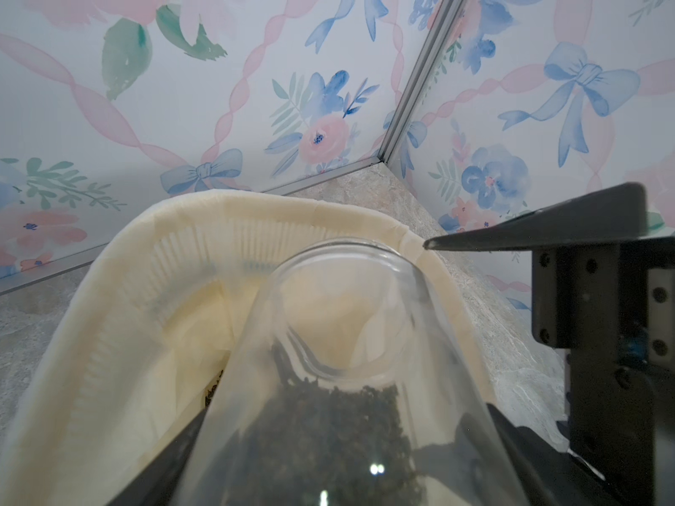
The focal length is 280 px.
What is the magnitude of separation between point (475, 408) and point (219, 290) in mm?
260

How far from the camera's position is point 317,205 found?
0.230m

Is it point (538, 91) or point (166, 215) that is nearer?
point (166, 215)

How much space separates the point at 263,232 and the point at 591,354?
22.7 cm

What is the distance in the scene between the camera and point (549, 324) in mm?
147

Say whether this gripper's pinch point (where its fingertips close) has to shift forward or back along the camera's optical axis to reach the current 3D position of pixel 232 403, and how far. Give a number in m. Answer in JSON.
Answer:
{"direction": "back", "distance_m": 0.019}

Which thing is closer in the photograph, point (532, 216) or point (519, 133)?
point (532, 216)

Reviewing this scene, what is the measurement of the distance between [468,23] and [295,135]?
1.324 ft

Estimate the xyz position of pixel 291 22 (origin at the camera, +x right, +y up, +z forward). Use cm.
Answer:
(-6.7, 31.6, 42.3)

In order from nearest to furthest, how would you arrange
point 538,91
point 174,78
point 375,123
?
point 174,78, point 538,91, point 375,123

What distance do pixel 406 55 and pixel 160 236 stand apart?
2.051ft

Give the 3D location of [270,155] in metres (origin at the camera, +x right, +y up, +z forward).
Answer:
(-0.135, 0.185, 0.585)

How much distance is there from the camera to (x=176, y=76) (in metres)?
0.386

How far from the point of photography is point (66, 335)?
0.144 metres

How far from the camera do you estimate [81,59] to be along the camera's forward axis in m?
0.321

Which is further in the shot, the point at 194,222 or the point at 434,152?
the point at 434,152

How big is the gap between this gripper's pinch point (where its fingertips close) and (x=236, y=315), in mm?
265

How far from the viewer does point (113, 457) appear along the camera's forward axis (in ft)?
0.524

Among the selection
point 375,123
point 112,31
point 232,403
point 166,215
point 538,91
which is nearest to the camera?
point 232,403

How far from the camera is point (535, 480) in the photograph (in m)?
0.064

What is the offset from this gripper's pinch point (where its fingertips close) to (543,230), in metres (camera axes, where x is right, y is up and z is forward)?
(0.079, 0.061, 0.017)

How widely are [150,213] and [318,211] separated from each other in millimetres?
115

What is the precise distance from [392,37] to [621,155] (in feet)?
1.459

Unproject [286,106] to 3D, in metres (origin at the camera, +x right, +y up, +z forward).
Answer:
(-0.092, 0.249, 0.522)

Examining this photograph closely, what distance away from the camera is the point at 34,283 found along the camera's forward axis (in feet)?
1.411

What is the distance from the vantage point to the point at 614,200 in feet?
0.333

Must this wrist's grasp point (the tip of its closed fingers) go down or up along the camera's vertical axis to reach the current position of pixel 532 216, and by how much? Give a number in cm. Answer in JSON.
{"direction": "up", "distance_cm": 6.6}
